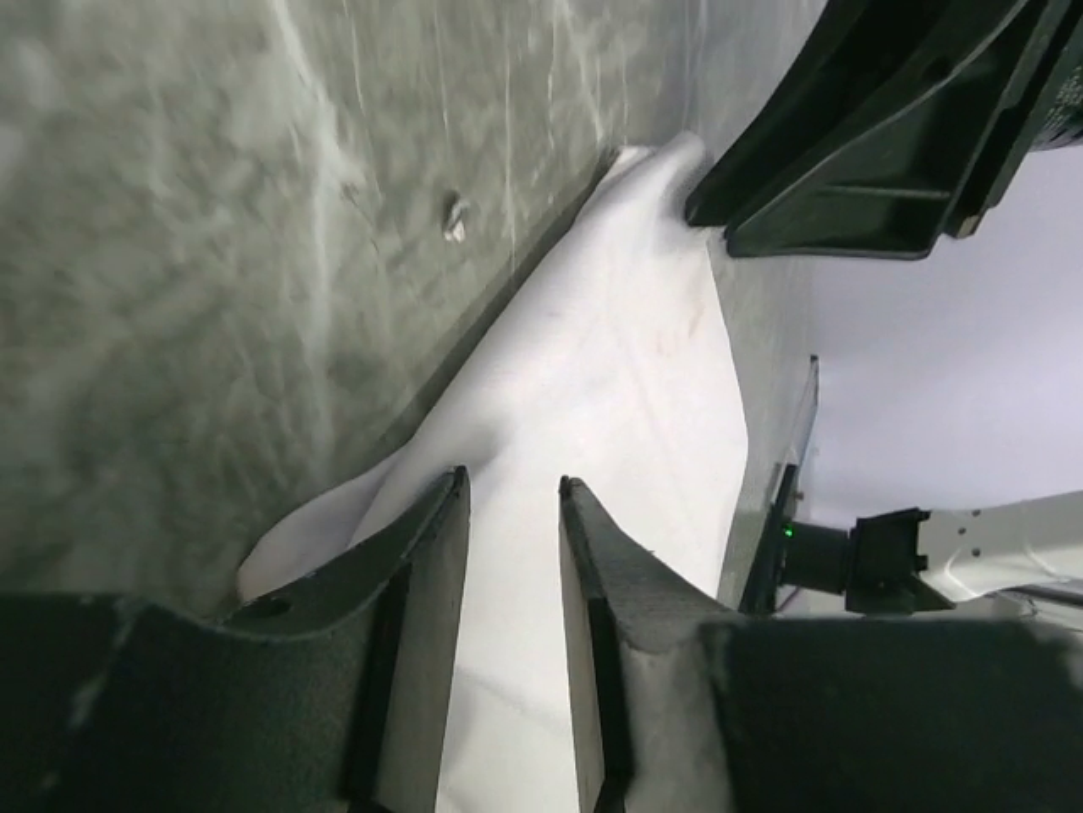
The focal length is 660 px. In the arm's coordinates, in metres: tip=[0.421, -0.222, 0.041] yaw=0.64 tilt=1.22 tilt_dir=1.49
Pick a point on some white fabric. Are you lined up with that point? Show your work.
White fabric: at (599, 381)
Going straight down, the gripper lands at: (417, 476)
Error right in the image ≈ 0.077 m
Error up in the image ≈ 0.020 m
Image right, in the arm's axes = (cos(yaw), sin(yaw)) = (cos(0.64), sin(0.64)) = (0.802, 0.597)
Image up, in the arm's axes = (-sin(yaw), cos(yaw)) = (-0.597, 0.802)
Move = error right × image right + error up × image up = 0.077 × (0.802, 0.597) + 0.020 × (-0.597, 0.802) = (0.050, 0.062) m
New position = tip + move = (0.421, -0.222) + (0.050, 0.062) = (0.471, -0.160) m
Length of the move = √(0.050² + 0.062²) = 0.080 m
Lined up (within 0.02 m)? 0.080 ≥ 0.02, so no
